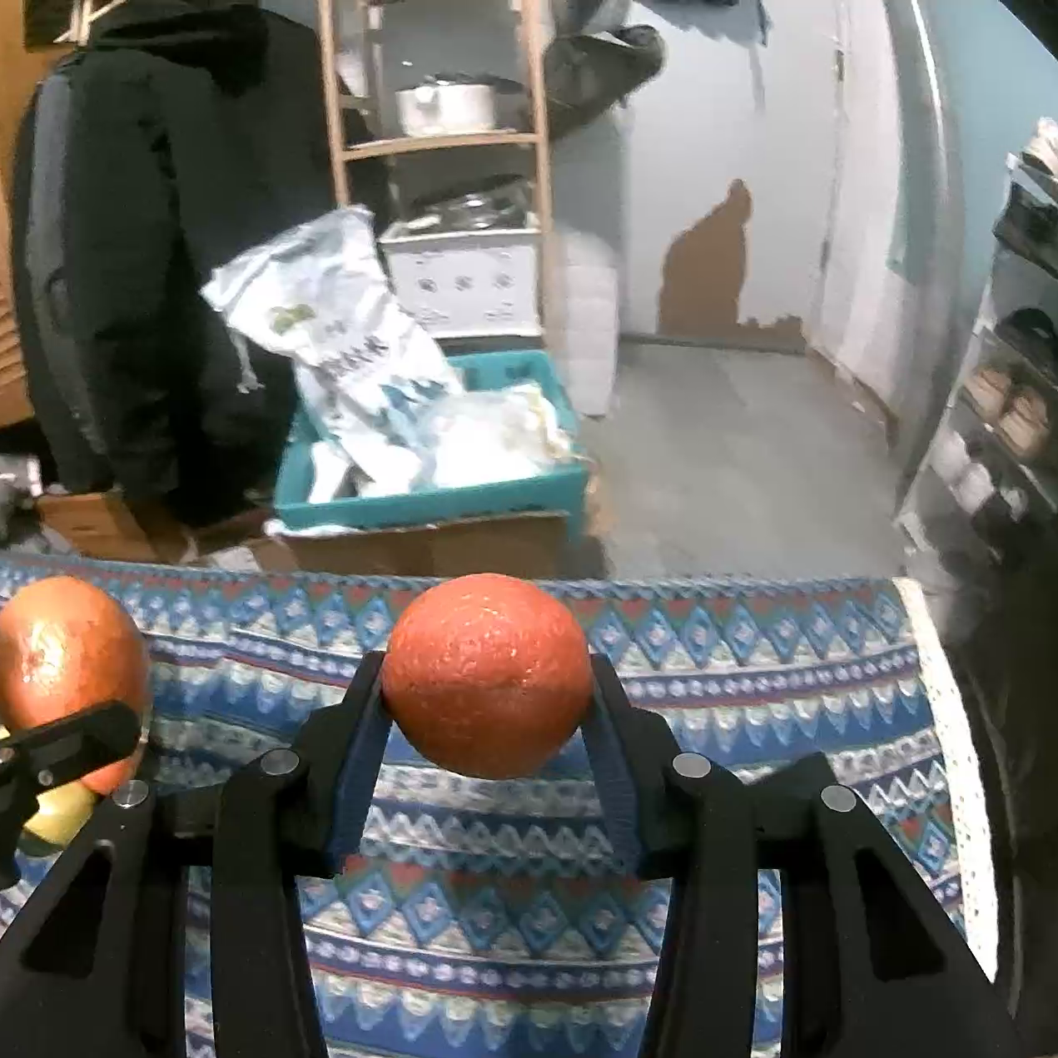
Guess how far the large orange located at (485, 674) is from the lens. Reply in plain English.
Looking through the camera, the large orange located at (485, 674) is about 9.6 centimeters away.
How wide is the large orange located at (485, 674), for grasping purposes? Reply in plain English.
To fit around the large orange located at (485, 674), the fingers should spread 4.3 centimeters.
